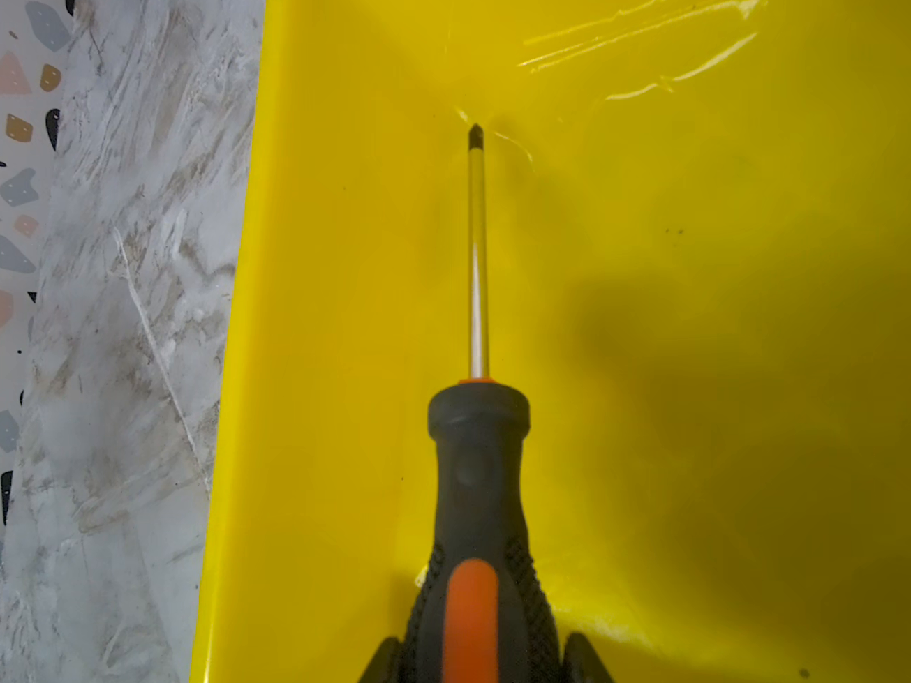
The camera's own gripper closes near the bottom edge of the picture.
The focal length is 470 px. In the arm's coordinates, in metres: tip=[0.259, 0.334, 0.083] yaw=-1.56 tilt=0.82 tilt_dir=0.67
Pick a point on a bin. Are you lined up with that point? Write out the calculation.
Bin: pixel (765, 193)
Where the gripper would land if it went straight down: (586, 590)
Offset right in the image ≈ 0.056 m
Offset up in the image ≈ 0.103 m
Image right, in the arm's axes = (cos(yaw), sin(yaw)) = (cos(-1.56), sin(-1.56)) = (0.011, -1.000)
Image up, in the arm's axes = (-sin(yaw), cos(yaw)) = (1.000, 0.011)
Move = offset right × image right + offset up × image up = 0.056 × (0.011, -1.000) + 0.103 × (1.000, 0.011) = (0.104, -0.055) m
Target = tip + move = (0.259, 0.334) + (0.104, -0.055) = (0.363, 0.279) m
Distance to move = √(0.104² + (-0.055)²) = 0.118 m
Lined up (within 0.02 m)? 0.118 ≥ 0.02, so no
